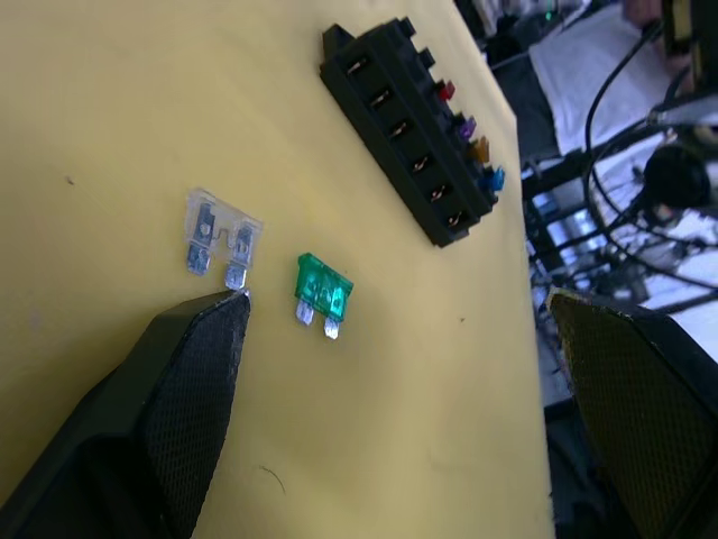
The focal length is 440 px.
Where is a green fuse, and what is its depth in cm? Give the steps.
Location: (322, 292)
Edges: (310, 325), (327, 265)
Size in pixels = √((327 − 310)² + (325 − 265)²) = 62 px
Real size ≈ 1.8 cm
Distance from the camera = focal length × real size ÷ size in pixels = 440 × 1.8 ÷ 62 = 12.8 cm
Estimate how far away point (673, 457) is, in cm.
6.2
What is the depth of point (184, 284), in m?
0.091
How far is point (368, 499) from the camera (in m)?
0.109
